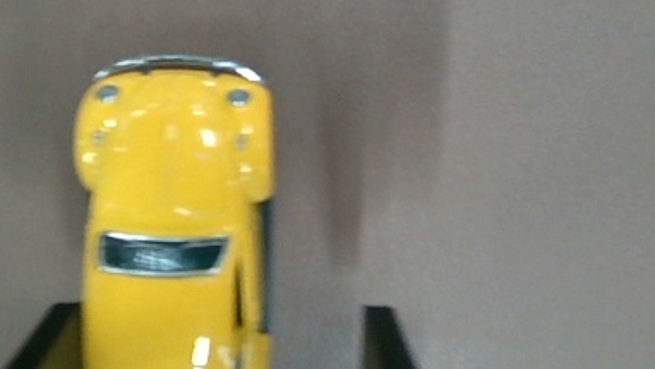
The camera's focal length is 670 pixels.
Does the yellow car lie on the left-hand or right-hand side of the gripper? left
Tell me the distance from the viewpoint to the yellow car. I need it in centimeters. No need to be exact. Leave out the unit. 14
